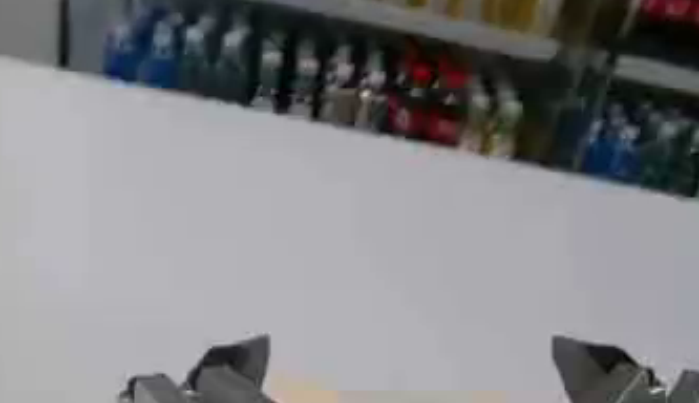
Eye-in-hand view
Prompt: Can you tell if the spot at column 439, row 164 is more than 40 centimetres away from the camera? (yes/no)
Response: Yes

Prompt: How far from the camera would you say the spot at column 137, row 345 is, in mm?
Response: Around 354 millimetres.

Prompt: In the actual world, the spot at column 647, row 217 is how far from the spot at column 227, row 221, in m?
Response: Straight line: 0.37 metres.

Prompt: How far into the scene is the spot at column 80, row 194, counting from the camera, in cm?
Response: I'd say 46 centimetres.

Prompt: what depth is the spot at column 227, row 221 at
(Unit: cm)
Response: I'd estimate 47 centimetres.

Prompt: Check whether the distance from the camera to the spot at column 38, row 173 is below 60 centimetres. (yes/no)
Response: Yes

